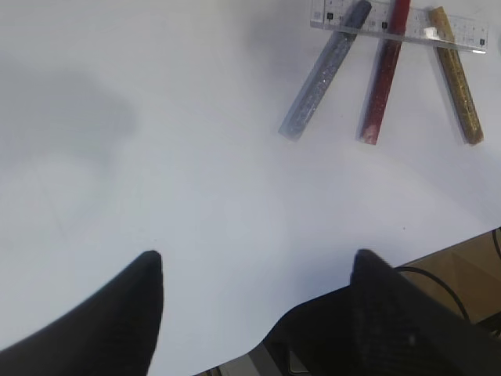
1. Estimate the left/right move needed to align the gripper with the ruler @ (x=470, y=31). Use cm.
right: 19.5
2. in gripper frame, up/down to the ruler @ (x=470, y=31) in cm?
up: 6.8
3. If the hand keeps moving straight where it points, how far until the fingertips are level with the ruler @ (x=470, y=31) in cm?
27.5
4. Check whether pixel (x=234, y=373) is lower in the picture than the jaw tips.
yes
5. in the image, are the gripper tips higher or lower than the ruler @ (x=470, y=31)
lower
